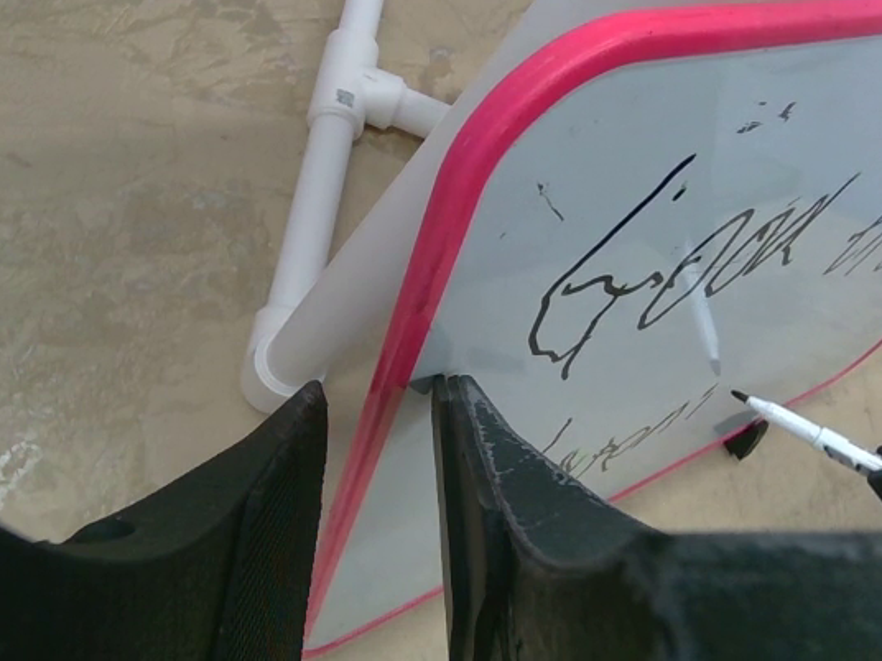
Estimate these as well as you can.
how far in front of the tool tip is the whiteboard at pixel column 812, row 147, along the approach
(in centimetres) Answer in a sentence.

Measured along the approach axis, the fingertips are short of the whiteboard by 4.2cm.

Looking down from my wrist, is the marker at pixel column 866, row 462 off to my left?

No.

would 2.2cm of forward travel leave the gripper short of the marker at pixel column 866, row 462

Yes.

